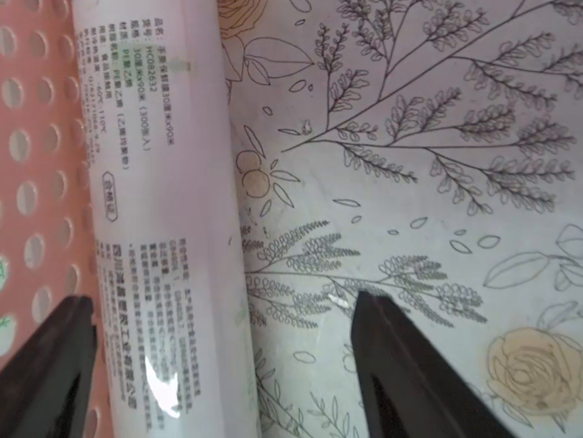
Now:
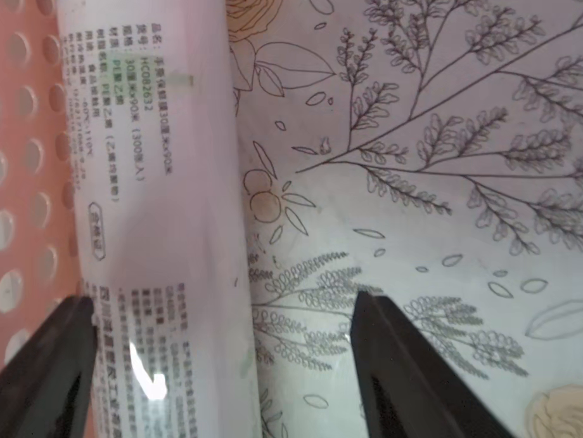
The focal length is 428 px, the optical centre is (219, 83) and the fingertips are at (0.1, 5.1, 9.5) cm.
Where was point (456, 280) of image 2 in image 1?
[422, 240]
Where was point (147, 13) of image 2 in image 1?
[151, 9]
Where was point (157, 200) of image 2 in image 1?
[161, 167]
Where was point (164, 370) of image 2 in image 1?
[169, 314]
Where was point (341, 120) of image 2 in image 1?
[320, 104]
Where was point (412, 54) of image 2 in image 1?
[379, 44]
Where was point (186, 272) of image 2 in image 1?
[187, 230]
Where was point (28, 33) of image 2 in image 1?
[46, 32]
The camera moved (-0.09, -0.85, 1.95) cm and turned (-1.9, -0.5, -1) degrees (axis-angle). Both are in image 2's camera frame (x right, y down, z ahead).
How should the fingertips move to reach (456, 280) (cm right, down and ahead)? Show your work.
Match in image 1: (422, 240)
Lens distortion: small
Without the rotation = (422, 240) rotated by (1.9, 0.5, 1) degrees = (422, 228)
Parallax in y = 228 - 280 = -52 px
Pixels from centre = 228 - 83 = 145 px
Depth = (focal length × move down - pixels from centre × move ahead) / parallax = (428 × (-0.85) - 145 × 1.95) / (-52) = (-363.8 - 282.75) / (-52) = -646.55 / (-52) = 12.4 cm
Right of the camera ≈ 6.9 cm
Down from the camera ≈ 5.3 cm
Offset = (right, down, depth) - fingertips = (6.9, 5.3, 12.4) - (0.1, 5.1, 9.5) = (6.8, 0.2, 2.9) cm
Between the fingers? no
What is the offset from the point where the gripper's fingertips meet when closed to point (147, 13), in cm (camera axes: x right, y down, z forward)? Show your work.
Match in image 1: (151, 9)
Lens distortion: small, but non-square pixels can throw off triangulation
Depth by eye ≈ 10.7 cm
Right of the camera = (x - centre x) × depth / focal length = (147 - 219) × 10.7 / 428 = -1.8 cm
Down from the camera = (y - centre y) × depth / focal length = (13 - 83) × 10.7 / 428 = -1.8 cm
Offset = (right, down, depth) - fingertips = (-1.8, -1.8, 10.7) - (0.1, 5.1, 9.5) = (-1.9, -6.9, 1.2) cm
Between the fingers? no
